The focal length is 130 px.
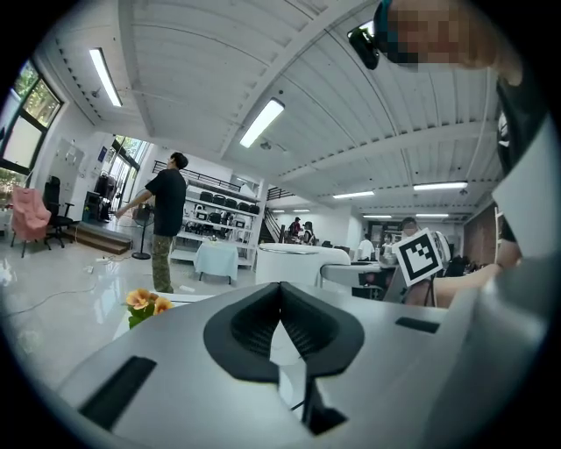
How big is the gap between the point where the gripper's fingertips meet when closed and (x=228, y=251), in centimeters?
220.9

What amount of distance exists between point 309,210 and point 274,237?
1.902 metres

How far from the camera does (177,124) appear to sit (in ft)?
6.509

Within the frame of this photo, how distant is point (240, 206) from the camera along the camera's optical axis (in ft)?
10.120

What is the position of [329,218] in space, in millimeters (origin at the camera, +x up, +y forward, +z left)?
(93, 5089, -2013)

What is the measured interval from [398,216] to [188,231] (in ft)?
23.531

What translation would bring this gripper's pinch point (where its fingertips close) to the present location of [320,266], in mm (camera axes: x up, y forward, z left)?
(-25, 107, -64)

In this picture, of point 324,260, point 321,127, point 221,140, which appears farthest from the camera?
point 221,140

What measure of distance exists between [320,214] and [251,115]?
4379 millimetres

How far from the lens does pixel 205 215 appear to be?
2.697m

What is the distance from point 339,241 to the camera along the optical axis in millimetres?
4767

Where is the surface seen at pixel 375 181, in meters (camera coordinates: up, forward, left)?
(1.041, 2.976, -2.569)

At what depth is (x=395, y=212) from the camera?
3975mm

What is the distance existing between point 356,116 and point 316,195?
353.0cm

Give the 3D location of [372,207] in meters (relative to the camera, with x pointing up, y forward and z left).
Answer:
(0.544, 4.579, -3.730)

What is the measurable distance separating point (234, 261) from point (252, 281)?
701 mm

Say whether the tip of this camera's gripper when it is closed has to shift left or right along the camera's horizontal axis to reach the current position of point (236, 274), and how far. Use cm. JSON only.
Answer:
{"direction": "left", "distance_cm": 72.5}

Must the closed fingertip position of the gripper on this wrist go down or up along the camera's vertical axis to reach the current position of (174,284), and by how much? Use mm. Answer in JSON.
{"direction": "down", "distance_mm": 902}

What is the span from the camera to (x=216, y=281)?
2.123 m

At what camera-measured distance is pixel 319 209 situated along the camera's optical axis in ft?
17.545

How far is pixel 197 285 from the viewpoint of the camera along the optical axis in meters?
1.790

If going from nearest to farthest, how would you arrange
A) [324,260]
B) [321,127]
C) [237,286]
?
1. [324,260]
2. [321,127]
3. [237,286]

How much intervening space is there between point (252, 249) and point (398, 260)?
11.153 feet

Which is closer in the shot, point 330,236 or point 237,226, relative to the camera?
point 237,226

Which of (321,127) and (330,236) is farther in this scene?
(330,236)

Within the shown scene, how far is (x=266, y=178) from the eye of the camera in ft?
12.678

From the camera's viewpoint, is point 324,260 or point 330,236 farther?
point 330,236
